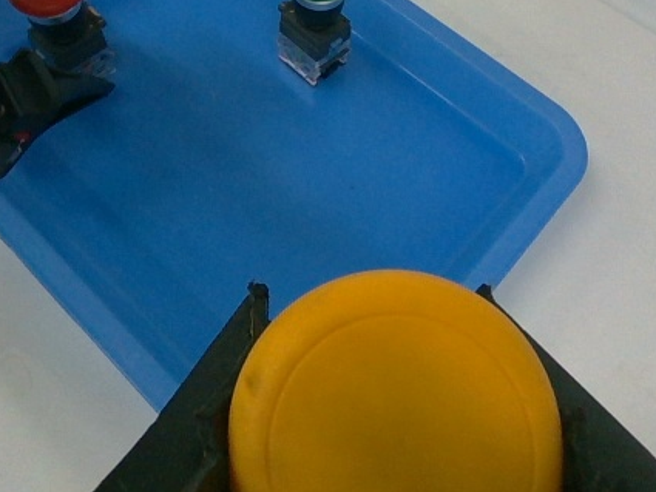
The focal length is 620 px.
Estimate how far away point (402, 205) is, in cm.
34.0
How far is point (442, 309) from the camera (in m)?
0.073
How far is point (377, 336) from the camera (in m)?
0.071
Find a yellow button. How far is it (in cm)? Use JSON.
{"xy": [392, 406], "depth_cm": 6.9}
